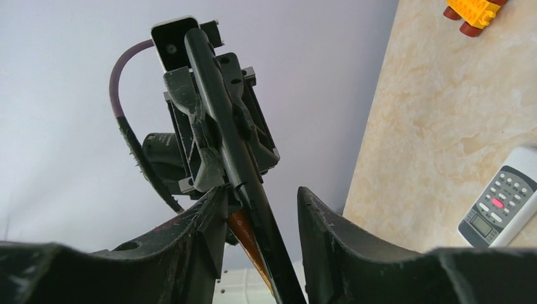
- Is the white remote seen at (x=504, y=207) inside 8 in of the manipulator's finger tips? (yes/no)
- No
